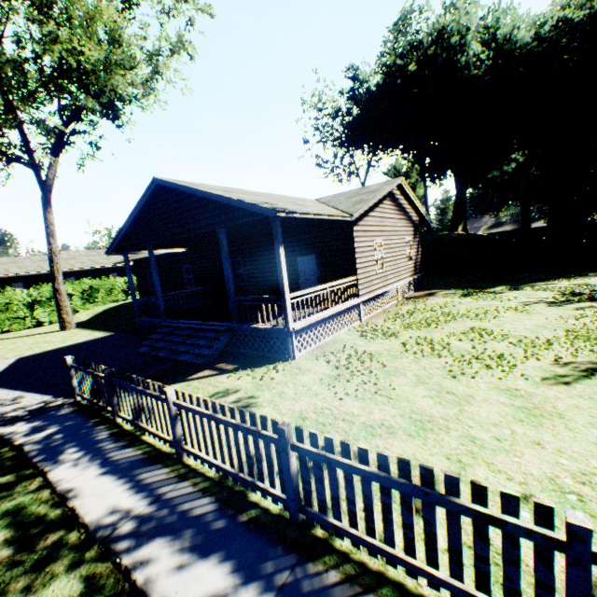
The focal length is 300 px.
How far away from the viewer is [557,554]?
9.68ft

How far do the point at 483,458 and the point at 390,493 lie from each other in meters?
2.42

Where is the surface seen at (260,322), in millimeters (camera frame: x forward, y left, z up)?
(10102, 1278, -805)

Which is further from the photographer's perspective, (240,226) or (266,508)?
(240,226)

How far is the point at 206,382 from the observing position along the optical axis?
27.7 ft

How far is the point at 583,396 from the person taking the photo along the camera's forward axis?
219 inches

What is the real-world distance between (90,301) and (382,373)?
2935 centimetres

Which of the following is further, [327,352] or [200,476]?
[327,352]

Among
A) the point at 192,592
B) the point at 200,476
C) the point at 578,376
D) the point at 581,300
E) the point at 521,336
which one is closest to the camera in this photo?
the point at 192,592

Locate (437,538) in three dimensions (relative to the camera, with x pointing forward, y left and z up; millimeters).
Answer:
(2609, -1211, -2100)

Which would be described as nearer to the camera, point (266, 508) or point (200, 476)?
point (266, 508)

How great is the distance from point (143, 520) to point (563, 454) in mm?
5799

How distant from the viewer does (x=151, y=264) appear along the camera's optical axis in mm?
13469

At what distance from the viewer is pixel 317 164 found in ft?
139

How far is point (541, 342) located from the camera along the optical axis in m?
8.38

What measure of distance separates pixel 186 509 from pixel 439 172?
182 feet

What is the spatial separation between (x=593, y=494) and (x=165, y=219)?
13.6 meters

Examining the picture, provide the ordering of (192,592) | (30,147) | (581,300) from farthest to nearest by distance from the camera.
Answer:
(30,147) → (581,300) → (192,592)

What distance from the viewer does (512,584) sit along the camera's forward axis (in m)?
2.30

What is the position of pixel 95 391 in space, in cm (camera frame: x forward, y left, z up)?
(730, 496, -227)

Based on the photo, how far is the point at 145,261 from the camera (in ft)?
77.5

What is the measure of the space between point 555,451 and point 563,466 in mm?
319

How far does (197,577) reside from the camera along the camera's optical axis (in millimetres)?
3043
